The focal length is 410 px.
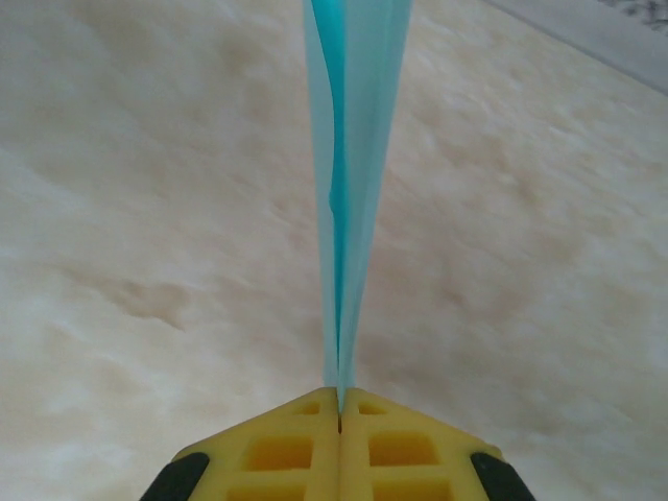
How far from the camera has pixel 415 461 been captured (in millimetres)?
72

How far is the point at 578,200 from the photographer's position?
390mm

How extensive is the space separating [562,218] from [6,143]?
444mm

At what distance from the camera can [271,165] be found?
12.47 inches

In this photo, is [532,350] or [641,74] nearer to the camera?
[532,350]

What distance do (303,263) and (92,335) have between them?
0.463ft

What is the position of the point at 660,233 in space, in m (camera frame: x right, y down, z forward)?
(0.325, -0.022, 0.405)

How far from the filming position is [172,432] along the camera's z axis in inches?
9.56

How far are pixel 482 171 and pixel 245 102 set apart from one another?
0.703ft

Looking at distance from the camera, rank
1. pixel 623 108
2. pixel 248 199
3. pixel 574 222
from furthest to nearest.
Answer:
1. pixel 623 108
2. pixel 574 222
3. pixel 248 199

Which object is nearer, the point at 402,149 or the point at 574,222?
the point at 402,149

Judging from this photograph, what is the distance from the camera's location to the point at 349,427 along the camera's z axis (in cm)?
7.3

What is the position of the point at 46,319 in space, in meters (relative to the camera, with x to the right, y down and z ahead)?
(-0.173, 0.039, 0.244)

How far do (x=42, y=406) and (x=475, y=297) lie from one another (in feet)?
0.98

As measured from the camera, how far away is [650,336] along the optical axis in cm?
36.0

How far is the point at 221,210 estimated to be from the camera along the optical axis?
11.61 inches

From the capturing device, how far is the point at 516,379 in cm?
31.3
